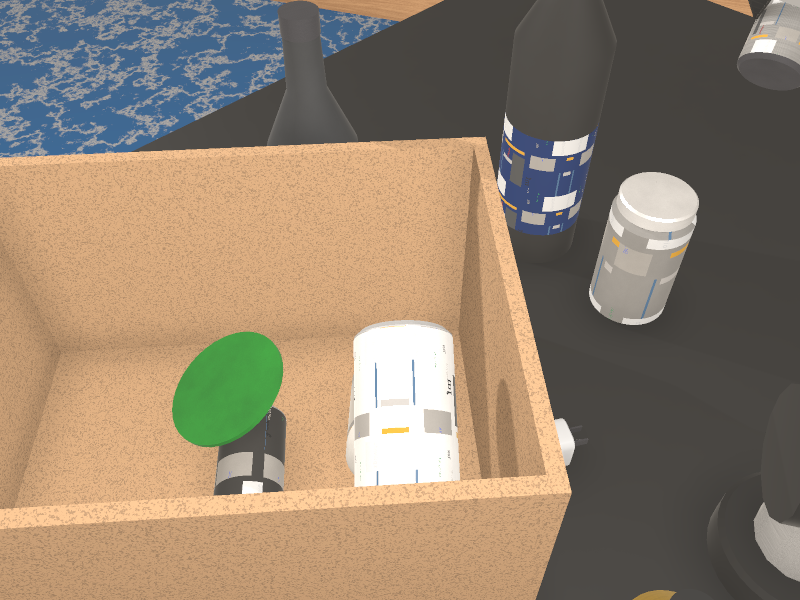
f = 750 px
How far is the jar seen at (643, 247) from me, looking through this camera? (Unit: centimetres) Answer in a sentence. It's roughly 65.5 centimeters from the lens.
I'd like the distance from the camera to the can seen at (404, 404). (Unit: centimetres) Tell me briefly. 45.3 centimeters or so.
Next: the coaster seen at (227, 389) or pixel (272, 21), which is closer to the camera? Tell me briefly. Should be the coaster seen at (227, 389).
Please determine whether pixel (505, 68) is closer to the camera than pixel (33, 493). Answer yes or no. no
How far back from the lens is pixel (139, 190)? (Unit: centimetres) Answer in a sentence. The depth is 57.8 centimeters.
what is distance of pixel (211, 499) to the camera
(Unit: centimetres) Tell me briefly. Around 37.2 centimeters.
